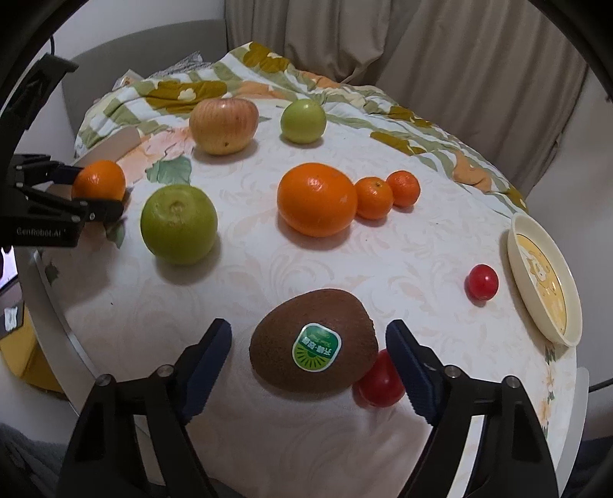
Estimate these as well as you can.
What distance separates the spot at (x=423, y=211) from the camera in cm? 22.0 cm
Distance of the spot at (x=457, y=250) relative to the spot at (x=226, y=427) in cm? 23.8 cm
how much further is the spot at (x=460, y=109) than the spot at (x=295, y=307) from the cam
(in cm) 78.5 cm
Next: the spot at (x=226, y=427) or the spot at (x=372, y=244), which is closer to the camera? The spot at (x=226, y=427)
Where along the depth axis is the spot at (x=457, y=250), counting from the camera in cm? 19.9 cm
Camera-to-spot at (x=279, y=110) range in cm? 30.5 cm
